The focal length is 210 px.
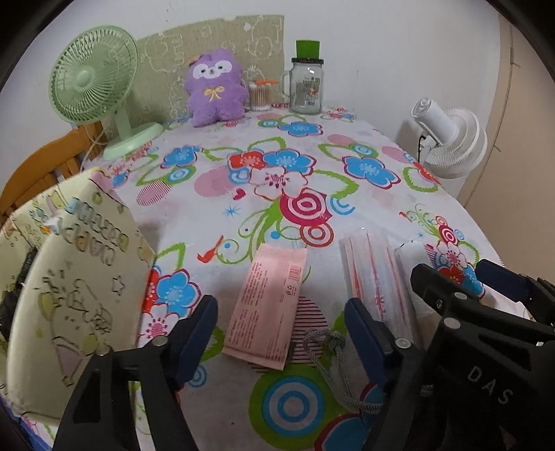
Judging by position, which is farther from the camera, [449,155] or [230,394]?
[449,155]

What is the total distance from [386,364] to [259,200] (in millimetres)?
187

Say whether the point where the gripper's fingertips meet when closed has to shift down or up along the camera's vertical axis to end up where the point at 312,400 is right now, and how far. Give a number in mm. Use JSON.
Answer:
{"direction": "down", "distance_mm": 58}

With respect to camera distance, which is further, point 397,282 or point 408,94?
point 408,94

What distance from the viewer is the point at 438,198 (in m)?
0.224

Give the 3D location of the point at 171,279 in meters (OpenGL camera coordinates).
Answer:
(-0.088, -0.030, -0.156)

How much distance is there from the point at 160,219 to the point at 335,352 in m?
0.206

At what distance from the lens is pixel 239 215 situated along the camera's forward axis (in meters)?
0.201

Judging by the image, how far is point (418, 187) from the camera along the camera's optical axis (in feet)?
0.776

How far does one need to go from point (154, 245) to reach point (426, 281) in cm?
21.8

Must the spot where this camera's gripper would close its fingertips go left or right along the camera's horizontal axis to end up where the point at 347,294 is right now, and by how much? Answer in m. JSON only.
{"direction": "right", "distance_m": 0.049}

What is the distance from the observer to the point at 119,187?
0.257 meters

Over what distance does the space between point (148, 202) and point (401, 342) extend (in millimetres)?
274

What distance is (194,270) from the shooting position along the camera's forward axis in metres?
0.161

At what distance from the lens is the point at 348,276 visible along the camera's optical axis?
155 mm

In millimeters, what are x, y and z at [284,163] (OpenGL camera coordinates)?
(7, 102, -264)

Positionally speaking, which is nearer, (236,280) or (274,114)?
(236,280)

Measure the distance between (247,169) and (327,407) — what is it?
0.256 meters

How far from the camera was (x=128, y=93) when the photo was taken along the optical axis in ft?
0.858

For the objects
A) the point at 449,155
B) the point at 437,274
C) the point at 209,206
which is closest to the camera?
the point at 437,274

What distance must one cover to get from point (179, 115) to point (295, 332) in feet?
2.008

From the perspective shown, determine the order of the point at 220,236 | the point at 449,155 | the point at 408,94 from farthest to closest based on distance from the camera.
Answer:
the point at 408,94 > the point at 449,155 > the point at 220,236

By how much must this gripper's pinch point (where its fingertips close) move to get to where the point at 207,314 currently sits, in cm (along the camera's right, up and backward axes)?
(-3.5, -0.1, 3.5)

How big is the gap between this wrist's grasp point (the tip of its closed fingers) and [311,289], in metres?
0.030

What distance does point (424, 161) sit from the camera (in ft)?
1.853

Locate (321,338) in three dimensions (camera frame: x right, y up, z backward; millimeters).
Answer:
(27, -61, -125)

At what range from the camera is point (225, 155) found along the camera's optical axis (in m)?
0.287
